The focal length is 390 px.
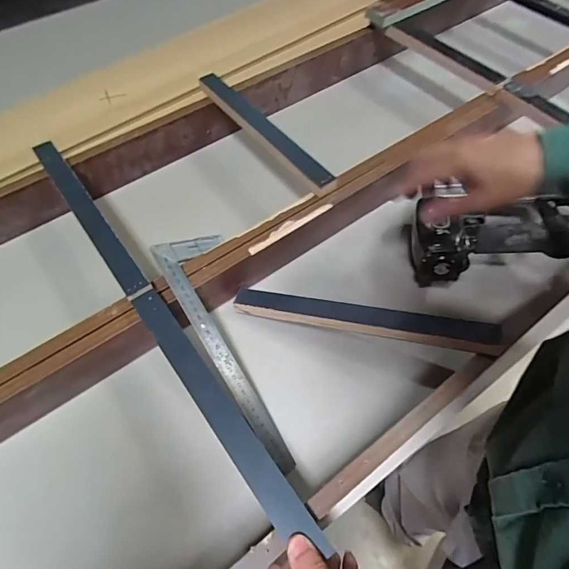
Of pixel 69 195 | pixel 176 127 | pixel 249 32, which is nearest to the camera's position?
pixel 69 195

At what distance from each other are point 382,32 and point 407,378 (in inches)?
25.60

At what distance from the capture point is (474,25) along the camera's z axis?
0.88m

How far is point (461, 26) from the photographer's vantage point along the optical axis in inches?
35.03

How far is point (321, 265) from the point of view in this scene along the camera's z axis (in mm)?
580

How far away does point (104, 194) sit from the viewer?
0.63 meters

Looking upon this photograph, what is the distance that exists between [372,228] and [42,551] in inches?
22.77

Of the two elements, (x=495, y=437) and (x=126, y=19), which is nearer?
(x=495, y=437)

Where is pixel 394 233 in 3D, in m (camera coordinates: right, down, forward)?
(0.167, -0.076, 0.610)

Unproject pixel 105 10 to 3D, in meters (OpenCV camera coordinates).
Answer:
(-0.383, -0.587, 0.854)

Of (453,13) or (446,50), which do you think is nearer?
(446,50)

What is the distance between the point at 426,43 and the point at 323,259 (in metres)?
0.40

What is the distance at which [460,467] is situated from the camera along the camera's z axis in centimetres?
58.8

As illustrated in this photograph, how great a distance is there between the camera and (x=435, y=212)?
0.43 m

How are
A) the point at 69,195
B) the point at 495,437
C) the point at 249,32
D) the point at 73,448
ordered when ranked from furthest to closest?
the point at 249,32 > the point at 69,195 > the point at 73,448 > the point at 495,437

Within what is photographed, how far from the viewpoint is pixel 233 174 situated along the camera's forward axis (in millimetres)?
691

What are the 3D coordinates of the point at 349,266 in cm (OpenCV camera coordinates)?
(9.5, -2.6, 58.5)

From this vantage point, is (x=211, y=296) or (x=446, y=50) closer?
(x=211, y=296)

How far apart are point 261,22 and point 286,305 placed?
62.0 cm

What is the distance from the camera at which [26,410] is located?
0.43 meters

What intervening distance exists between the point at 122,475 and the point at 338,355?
296 mm

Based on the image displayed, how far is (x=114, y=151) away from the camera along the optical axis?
0.60 m

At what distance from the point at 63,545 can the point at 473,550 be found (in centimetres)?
49.8
